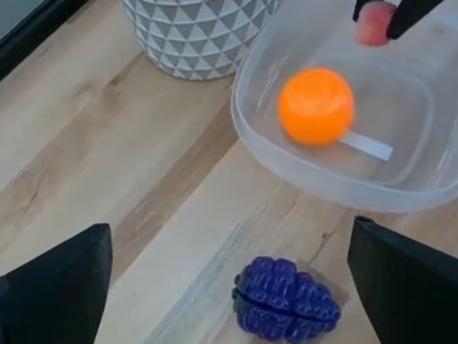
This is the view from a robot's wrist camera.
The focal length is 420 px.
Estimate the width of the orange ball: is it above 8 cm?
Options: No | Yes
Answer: No
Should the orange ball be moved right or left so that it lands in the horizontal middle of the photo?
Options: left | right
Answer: left
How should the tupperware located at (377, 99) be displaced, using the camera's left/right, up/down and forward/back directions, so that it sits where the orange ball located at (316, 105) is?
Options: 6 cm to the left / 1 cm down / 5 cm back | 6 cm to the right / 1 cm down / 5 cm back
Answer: 6 cm to the left / 1 cm down / 5 cm back
